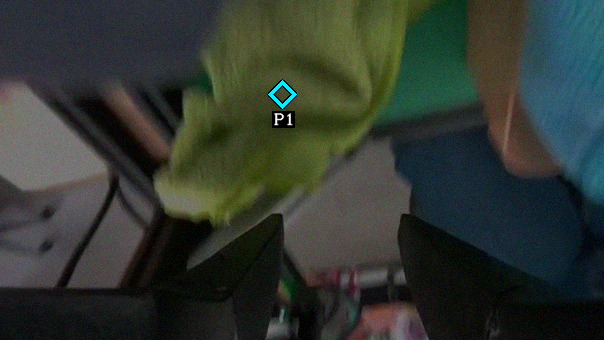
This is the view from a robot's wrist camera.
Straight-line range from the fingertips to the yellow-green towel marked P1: 5.2 cm.
